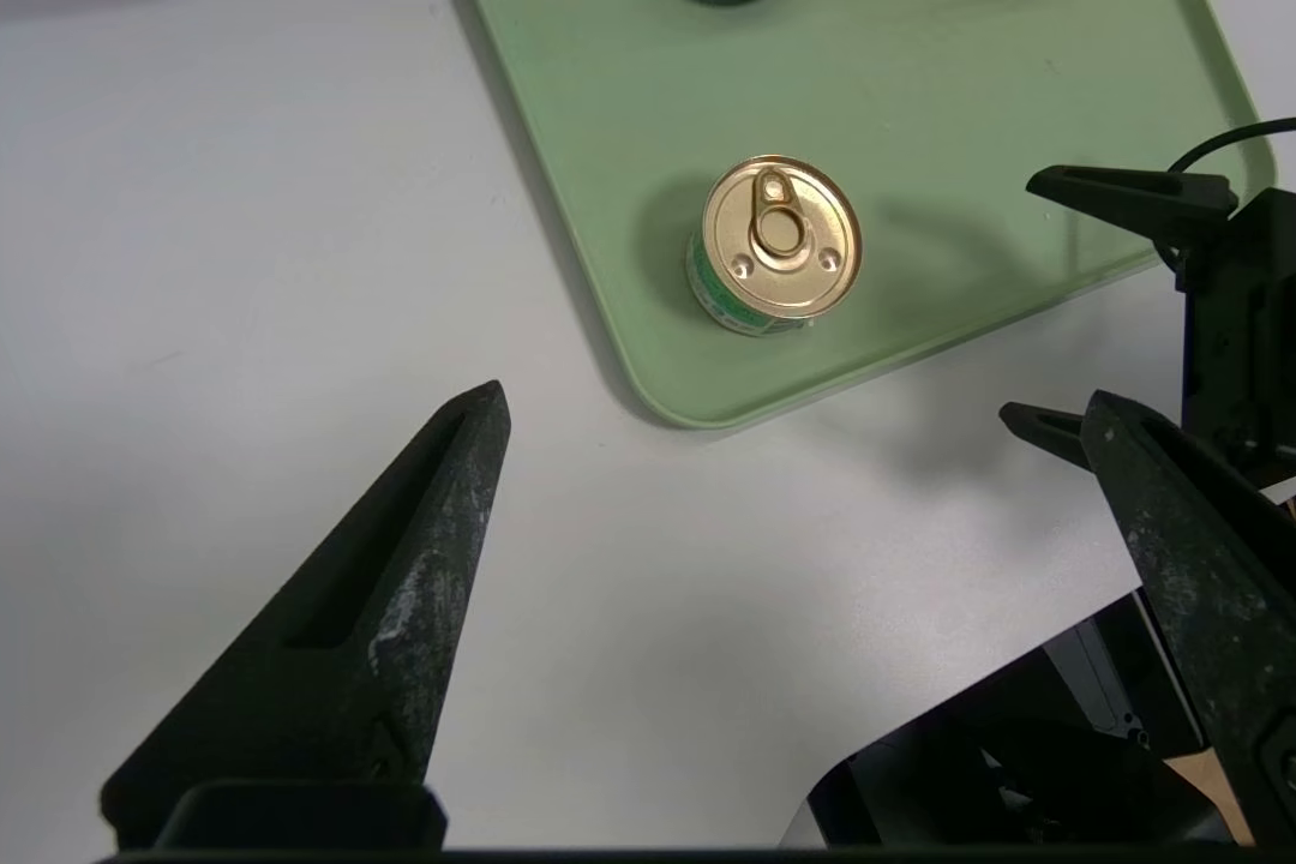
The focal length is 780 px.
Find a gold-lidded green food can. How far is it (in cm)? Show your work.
Location: (775, 244)
Opposite edges: (702, 217), (852, 283)
Size in the image = √((852 - 702)² + (283 - 217)²) = 164 px
Physical size ≈ 6.4 cm
Distance from the camera = focal length × physical size / size in the image = 780 × 6.4 / 164 = 30.4 cm
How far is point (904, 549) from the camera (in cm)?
33.4
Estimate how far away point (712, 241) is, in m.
0.29
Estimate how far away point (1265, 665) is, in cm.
8.2
